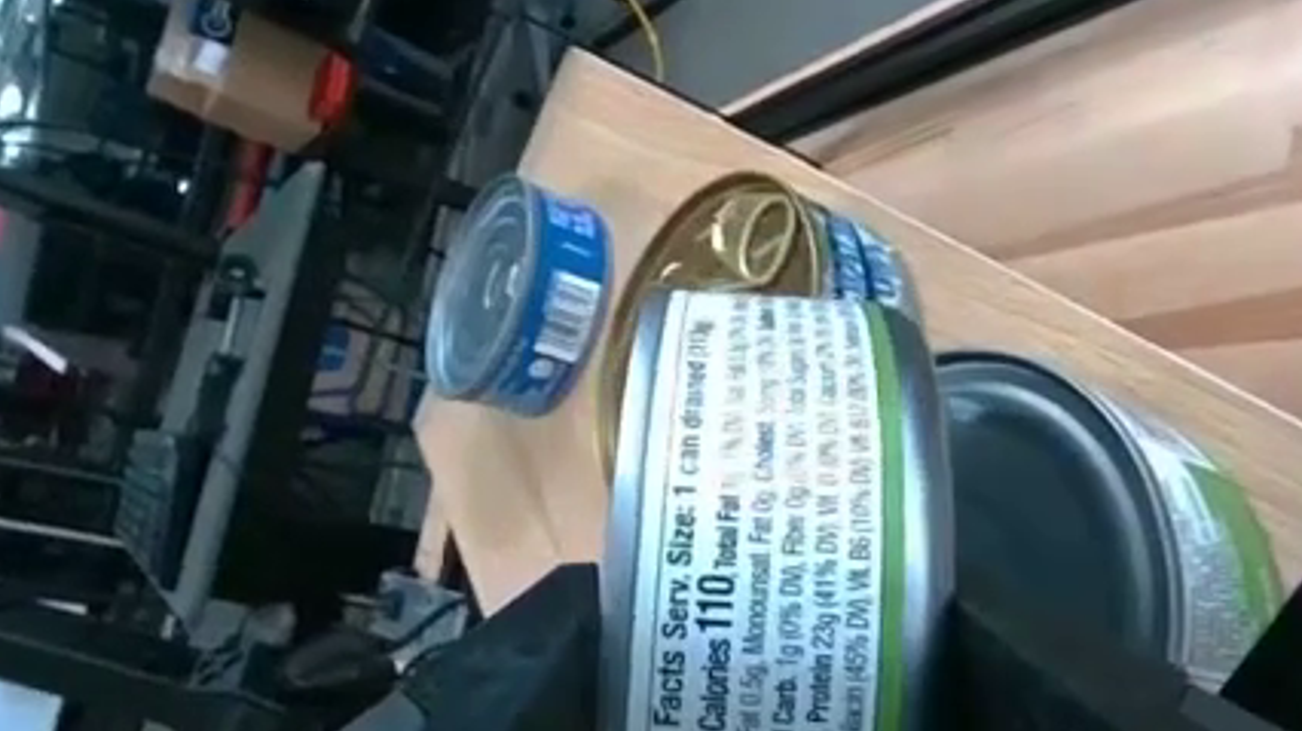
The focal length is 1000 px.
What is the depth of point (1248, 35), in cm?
33.1
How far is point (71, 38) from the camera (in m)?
3.354
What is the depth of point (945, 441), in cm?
10.2
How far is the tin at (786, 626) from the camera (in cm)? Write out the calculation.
Actual size ≈ 3.1 cm
Edges: (606, 616), (935, 636)
Size in the image = √((935 - 606)² + (636 - 616)²) = 330 px
Depth = focal length · actual size / size in the image = 1000 · 3.1 / 330 = 9.4 cm
